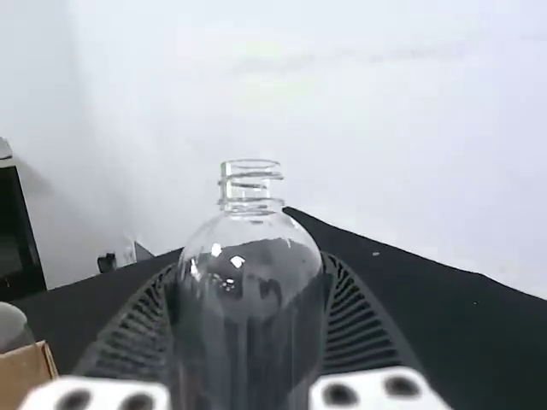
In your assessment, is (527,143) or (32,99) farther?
(32,99)

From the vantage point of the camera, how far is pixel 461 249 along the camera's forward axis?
1.578 ft

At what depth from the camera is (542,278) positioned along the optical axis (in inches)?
16.75

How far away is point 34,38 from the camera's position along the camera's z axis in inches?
46.21

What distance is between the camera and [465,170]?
44.7 centimetres

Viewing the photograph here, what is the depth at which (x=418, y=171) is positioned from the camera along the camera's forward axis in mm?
488

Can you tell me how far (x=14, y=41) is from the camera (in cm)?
119.7

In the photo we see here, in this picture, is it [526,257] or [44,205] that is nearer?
[526,257]

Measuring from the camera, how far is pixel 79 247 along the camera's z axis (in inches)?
60.71

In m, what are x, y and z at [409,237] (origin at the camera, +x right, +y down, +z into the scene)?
(0.192, 0.050, 0.528)

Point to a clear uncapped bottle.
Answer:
[246,273]

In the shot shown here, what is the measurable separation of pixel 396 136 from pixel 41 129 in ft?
4.079

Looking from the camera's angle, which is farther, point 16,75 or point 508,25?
point 16,75

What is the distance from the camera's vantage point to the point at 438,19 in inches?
16.76

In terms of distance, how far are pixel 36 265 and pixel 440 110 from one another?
158.4 cm

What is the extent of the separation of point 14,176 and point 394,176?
1362mm

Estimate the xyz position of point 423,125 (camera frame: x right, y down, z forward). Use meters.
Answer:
(0.186, -0.091, 0.468)

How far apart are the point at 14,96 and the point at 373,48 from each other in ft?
4.105
